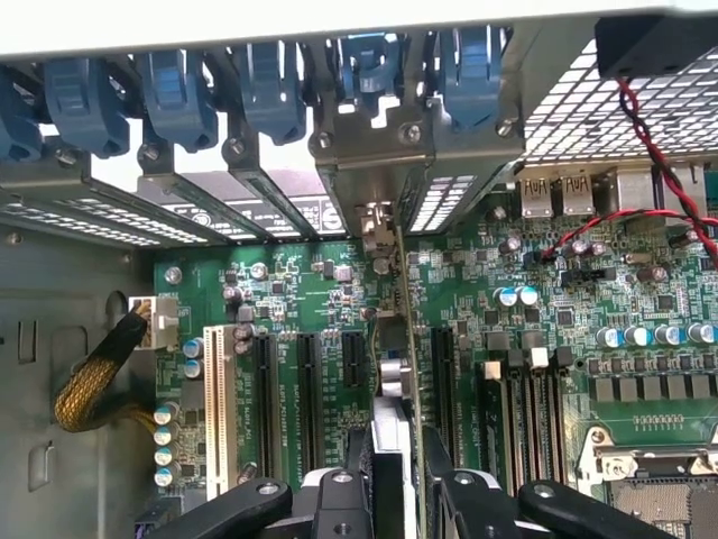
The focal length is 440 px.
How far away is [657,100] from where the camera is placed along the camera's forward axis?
0.402 ft

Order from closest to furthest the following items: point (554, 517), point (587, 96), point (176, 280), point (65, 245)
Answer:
point (554, 517)
point (587, 96)
point (65, 245)
point (176, 280)

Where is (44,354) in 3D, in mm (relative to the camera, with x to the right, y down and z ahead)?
(-110, 28, 154)

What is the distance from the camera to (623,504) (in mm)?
194

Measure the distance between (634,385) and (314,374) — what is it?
0.473 feet

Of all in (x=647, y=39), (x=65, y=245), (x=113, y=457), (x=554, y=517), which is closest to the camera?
(x=647, y=39)

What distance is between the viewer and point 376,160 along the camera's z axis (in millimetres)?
102

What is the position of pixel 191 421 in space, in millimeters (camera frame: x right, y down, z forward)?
(-79, 69, 207)

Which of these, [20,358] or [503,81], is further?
[20,358]

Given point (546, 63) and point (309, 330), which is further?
point (309, 330)

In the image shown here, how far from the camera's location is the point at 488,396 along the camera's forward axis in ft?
0.631

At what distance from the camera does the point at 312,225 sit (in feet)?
0.612

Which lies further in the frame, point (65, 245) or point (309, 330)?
point (309, 330)

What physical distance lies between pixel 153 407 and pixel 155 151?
150mm

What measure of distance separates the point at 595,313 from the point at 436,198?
0.117 metres

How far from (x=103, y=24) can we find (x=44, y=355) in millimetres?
135

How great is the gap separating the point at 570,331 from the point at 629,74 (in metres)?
0.145

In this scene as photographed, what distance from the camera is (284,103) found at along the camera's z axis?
0.296 feet

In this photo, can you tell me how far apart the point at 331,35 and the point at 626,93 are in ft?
0.213

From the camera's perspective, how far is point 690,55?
2.94 inches

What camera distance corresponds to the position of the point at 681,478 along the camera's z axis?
19.4 cm

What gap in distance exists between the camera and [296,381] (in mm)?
207

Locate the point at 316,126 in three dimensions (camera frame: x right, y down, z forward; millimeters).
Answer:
(-9, -34, 101)
